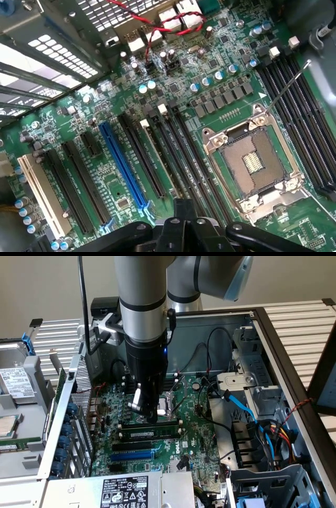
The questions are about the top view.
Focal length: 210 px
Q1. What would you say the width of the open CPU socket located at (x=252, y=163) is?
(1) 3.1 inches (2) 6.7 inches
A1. (1) 3.1 inches

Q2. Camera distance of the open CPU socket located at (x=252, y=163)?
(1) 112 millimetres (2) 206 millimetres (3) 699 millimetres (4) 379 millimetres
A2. (2) 206 millimetres

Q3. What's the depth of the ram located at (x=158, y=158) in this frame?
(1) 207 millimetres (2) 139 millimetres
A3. (1) 207 millimetres

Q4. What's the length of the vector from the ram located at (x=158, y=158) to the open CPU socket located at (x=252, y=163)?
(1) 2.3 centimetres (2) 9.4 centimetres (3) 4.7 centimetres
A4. (2) 9.4 centimetres

